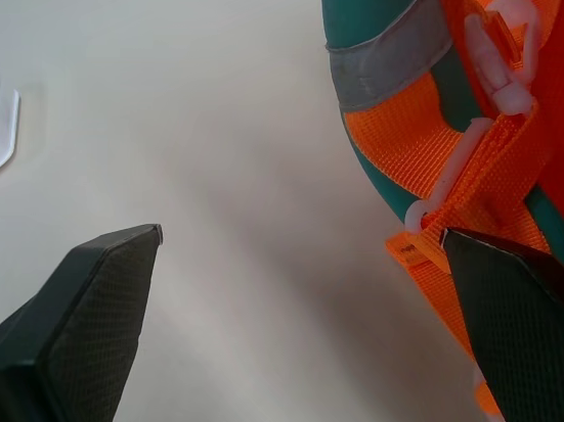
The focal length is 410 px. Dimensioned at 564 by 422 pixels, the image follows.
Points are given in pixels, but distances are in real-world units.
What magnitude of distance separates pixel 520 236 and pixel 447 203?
23 mm

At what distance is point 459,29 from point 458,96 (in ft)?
0.052

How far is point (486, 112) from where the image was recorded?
0.341 feet

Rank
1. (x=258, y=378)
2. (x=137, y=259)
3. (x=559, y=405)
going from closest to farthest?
(x=559, y=405) → (x=137, y=259) → (x=258, y=378)

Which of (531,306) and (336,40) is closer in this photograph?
(531,306)

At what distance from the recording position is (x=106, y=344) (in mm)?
69

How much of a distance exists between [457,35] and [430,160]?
0.030m

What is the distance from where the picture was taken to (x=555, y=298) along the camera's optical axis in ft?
0.205

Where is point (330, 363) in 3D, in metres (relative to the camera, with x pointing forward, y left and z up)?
(0.156, -0.019, -0.060)

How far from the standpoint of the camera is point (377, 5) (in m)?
0.087

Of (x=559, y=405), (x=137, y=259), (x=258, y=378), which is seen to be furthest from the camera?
(x=258, y=378)

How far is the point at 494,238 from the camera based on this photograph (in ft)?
0.283

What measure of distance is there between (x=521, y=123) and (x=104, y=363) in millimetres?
108

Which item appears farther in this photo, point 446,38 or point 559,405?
point 446,38

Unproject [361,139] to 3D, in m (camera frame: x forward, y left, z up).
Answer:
(0.105, -0.021, 0.018)

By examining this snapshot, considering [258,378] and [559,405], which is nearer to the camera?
[559,405]

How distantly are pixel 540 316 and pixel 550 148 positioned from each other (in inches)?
2.31

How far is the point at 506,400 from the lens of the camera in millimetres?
73

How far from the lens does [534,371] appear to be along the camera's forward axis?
0.066 metres

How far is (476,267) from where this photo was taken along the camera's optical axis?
0.085m

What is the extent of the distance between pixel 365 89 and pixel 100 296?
74 mm

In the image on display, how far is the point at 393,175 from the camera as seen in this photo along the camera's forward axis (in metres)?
0.106

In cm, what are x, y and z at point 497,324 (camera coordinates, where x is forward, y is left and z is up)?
(7.6, -4.1, -2.2)
